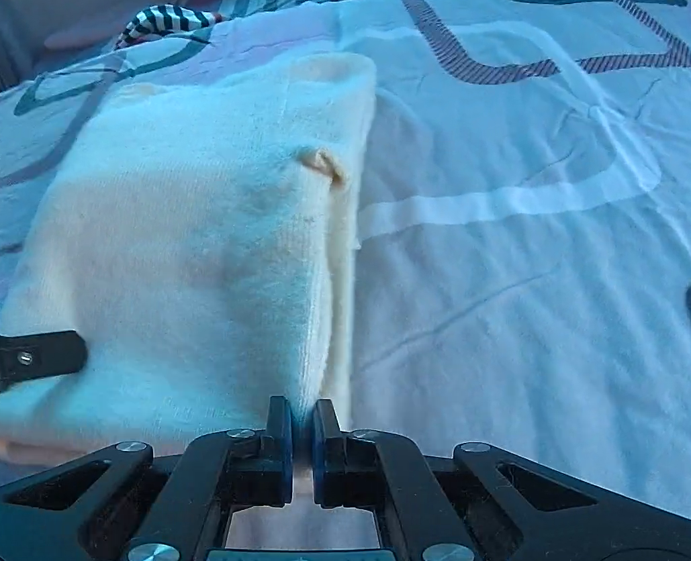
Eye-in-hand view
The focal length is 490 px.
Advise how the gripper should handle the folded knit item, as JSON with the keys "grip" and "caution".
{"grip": "pinch all the folded layers together at an edge", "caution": "move slowly so the folds stay in place and the knit does not snag"}
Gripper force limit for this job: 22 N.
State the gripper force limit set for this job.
22 N
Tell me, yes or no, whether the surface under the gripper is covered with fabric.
Yes, it is.
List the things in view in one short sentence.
A folded cream knit garment lies on a patterned sheet, with a black gripper in front, a dark piece with a screw at the left, and a black-and-white striped item at the back.
How far is the surface at (268, 521) from me, looking through this camera?
Around 156 mm.
